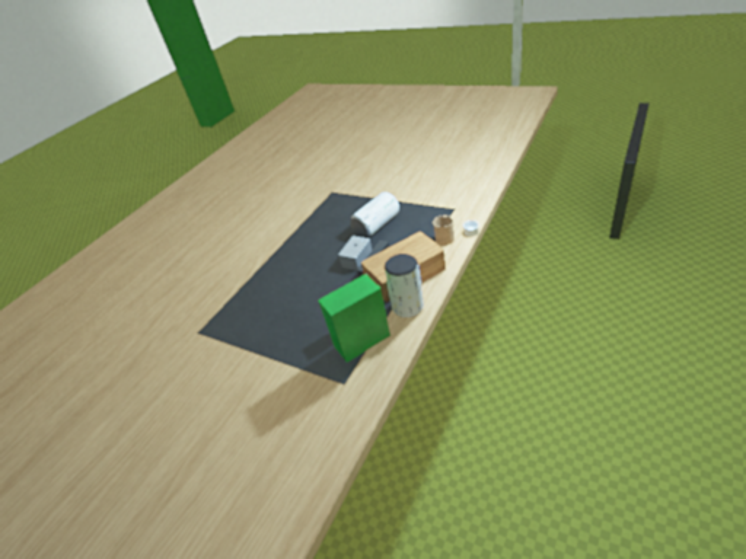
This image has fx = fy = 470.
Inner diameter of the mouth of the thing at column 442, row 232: 4.3 centimetres
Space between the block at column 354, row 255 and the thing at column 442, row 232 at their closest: 15.4 centimetres
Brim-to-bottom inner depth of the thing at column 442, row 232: 4.6 centimetres
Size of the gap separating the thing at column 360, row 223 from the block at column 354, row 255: 3.4 centimetres
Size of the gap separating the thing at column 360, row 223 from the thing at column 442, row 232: 13.3 centimetres
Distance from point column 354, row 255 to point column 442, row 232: 20.8 centimetres
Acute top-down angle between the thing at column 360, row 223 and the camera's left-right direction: 49 degrees
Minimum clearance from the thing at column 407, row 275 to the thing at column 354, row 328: 3.9 centimetres
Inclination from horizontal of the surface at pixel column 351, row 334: 90 degrees
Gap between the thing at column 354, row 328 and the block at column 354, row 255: 17.4 centimetres
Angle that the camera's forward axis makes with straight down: 49 degrees
